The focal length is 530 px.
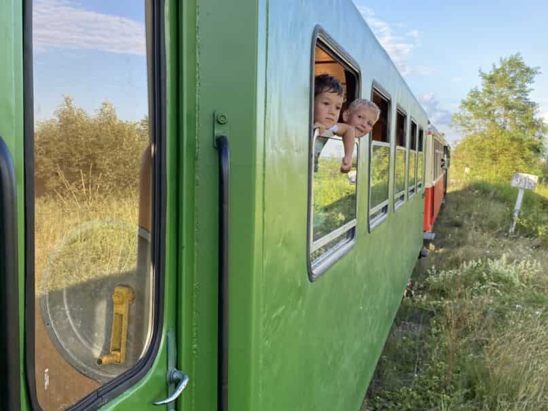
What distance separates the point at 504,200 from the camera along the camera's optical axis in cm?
2530

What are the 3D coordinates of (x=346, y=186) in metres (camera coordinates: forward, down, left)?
(3.29, -0.12, -0.44)

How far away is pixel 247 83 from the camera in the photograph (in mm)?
1550

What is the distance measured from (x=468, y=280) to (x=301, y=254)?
25.1 feet

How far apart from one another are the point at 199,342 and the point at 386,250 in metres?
3.95

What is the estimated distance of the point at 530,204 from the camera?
23.8 meters

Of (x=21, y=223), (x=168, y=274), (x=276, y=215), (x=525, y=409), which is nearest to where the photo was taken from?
(x=21, y=223)

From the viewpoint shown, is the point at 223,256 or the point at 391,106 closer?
the point at 223,256

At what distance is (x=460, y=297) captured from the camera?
27.1ft

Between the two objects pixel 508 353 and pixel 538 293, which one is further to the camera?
pixel 538 293

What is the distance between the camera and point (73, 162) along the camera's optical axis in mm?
1100

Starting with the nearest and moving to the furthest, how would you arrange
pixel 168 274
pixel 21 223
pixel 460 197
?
pixel 21 223
pixel 168 274
pixel 460 197

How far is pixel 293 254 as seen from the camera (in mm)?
2064

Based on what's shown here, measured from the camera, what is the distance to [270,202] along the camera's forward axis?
69.8 inches

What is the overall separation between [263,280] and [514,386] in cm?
424

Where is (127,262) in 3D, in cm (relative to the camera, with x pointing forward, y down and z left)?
(134, 15, 38)

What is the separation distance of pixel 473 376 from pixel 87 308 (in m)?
4.90

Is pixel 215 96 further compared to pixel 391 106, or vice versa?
pixel 391 106

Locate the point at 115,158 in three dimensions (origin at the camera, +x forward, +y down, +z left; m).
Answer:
(1.25, -0.11, 0.38)

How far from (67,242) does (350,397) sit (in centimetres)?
283

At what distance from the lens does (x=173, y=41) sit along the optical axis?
1.43 meters

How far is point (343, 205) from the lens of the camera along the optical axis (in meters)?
3.18

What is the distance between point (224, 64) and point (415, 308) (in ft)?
22.7
